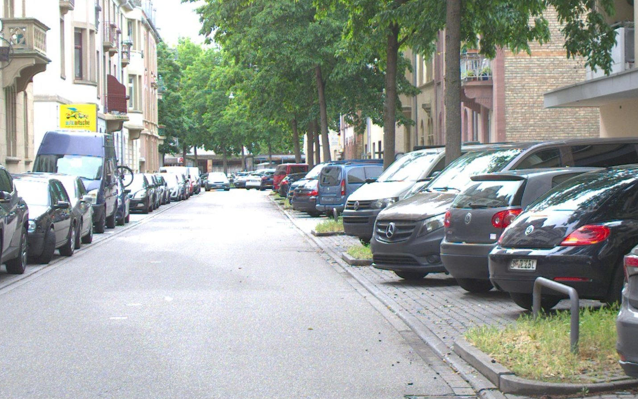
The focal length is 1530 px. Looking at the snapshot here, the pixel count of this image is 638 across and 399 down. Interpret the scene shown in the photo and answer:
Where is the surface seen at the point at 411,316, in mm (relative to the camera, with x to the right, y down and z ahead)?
(965, 1213, 16045)

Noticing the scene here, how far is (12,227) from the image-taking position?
20188 mm

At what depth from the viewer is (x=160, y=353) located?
12806 mm

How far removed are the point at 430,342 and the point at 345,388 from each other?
3.11 meters

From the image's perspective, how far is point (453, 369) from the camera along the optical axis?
11.9 meters

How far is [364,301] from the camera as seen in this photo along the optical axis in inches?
710

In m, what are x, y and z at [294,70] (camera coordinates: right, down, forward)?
(-1.10, -5.84, 69.83)

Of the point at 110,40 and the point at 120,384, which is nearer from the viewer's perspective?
the point at 120,384

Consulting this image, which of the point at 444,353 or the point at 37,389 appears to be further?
the point at 444,353

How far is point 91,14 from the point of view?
6076cm

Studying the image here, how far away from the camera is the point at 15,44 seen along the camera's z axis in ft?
135

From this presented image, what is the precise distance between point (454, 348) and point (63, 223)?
1306 centimetres

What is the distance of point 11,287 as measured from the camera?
19.8m

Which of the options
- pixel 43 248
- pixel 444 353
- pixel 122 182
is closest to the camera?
pixel 444 353

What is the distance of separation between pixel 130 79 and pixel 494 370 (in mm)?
67109

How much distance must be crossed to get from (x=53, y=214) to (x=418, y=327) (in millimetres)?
11641

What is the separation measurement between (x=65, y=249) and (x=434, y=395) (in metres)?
15.2

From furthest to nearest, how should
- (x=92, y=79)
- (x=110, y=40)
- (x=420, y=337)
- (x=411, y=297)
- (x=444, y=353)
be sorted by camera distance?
(x=110, y=40) > (x=92, y=79) > (x=411, y=297) > (x=420, y=337) > (x=444, y=353)

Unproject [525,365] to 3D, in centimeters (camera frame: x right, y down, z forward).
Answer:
(148, 118, 1102)

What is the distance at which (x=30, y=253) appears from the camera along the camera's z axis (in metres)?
22.5

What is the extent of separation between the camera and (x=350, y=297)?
732 inches

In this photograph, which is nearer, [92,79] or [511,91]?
[511,91]

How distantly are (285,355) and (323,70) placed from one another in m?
61.1
